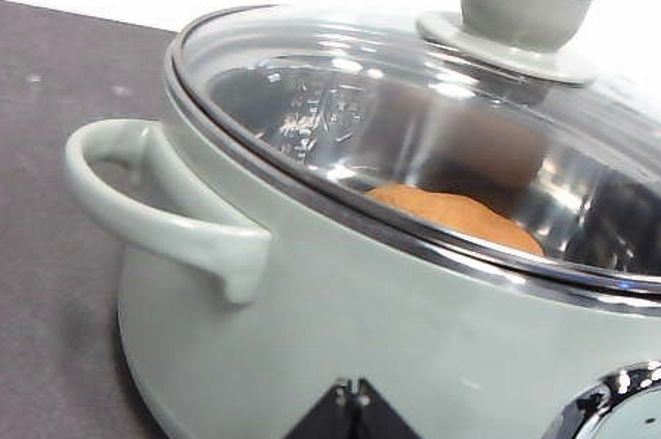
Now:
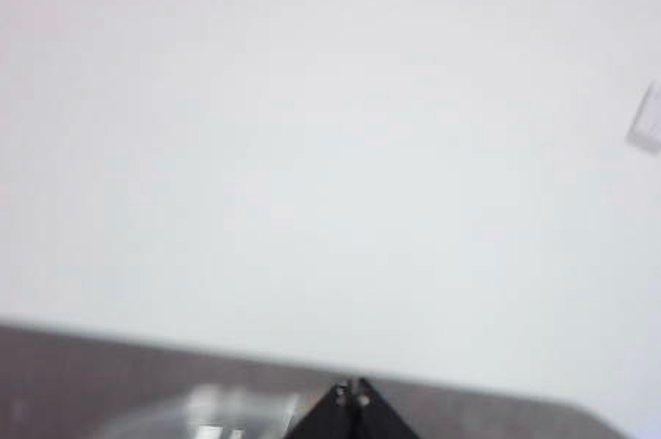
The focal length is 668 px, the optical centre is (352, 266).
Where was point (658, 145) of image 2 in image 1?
out of view
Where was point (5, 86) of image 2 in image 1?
out of view
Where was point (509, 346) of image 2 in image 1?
[653, 50]
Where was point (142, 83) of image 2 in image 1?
out of view
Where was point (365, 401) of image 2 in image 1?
on the gripper
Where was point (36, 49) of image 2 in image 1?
out of view
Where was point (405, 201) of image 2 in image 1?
out of view
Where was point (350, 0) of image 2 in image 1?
out of view
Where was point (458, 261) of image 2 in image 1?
out of view
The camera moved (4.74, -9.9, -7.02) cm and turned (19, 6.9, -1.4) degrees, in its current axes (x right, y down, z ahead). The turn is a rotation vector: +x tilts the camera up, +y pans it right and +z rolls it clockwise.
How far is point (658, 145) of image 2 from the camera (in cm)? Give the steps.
In image 1: out of view, so can't triangulate
Depth by eye ≈ 114.4 cm
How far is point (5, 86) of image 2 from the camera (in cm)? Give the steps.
In image 1: out of view, so can't triangulate
Depth by eye ≈ 71.6 cm
